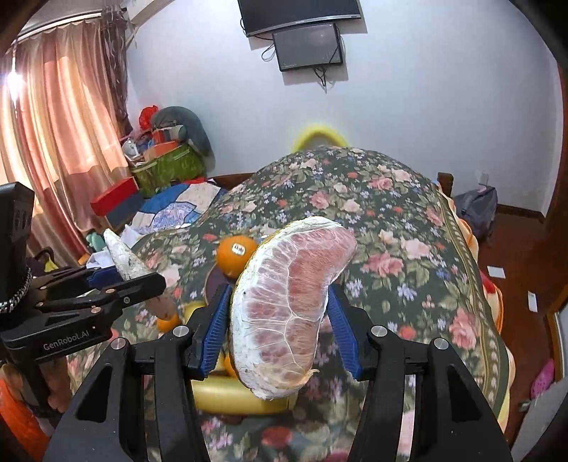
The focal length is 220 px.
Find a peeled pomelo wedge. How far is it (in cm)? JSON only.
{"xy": [279, 302], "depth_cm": 10.6}
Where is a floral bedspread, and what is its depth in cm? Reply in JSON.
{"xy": [413, 273], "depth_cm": 26.8}
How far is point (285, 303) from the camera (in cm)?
10.6
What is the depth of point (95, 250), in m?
1.306
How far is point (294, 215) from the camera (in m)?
0.448
